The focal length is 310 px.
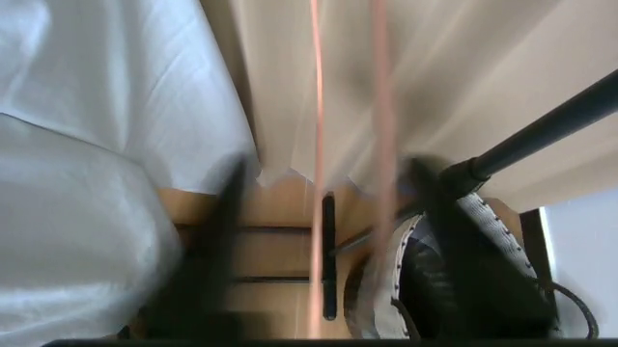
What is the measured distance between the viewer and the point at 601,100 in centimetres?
17.2

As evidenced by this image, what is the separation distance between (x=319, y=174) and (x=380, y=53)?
1.967ft

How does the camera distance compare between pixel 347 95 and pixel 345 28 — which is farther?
pixel 347 95

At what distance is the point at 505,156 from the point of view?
239 mm

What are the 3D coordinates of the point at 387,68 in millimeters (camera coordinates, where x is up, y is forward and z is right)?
(193, 559, 143)

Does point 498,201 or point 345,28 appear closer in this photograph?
point 345,28

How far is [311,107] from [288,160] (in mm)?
334

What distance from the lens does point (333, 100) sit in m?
0.661

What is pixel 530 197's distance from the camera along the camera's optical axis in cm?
103.8

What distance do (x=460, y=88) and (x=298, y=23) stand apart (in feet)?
1.132

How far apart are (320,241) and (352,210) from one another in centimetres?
16.0

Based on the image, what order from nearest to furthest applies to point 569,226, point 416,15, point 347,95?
point 416,15 → point 347,95 → point 569,226

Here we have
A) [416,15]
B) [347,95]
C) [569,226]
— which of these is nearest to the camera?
[416,15]

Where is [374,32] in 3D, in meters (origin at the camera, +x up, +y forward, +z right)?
(0.221, 0.475, 0.101)

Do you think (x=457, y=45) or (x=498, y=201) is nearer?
(x=457, y=45)

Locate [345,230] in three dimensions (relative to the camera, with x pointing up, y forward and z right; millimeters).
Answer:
(-189, 1069, 126)

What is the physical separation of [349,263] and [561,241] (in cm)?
66.0

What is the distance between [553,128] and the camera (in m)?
0.198

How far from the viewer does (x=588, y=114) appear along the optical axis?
7.03 inches

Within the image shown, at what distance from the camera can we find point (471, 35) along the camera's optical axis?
476mm

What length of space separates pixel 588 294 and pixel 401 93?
2.701 feet

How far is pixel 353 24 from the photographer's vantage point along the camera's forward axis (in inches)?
18.18

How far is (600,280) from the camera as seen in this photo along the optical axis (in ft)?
2.786
